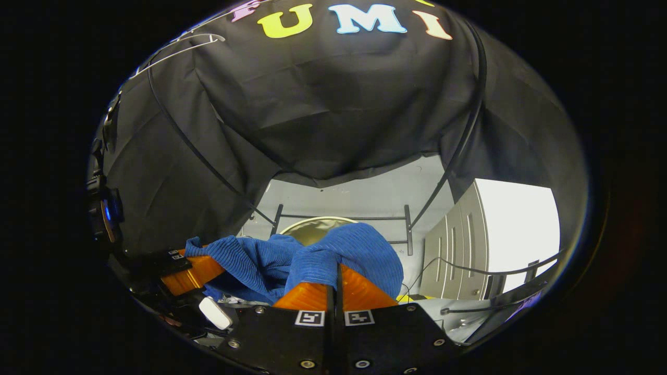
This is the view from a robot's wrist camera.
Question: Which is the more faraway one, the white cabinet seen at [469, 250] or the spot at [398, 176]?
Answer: the spot at [398, 176]

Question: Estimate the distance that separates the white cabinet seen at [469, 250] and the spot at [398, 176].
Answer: 80.6 cm

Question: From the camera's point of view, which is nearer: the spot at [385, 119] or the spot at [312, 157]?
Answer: the spot at [385, 119]

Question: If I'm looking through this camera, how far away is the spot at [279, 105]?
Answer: 72.6 cm

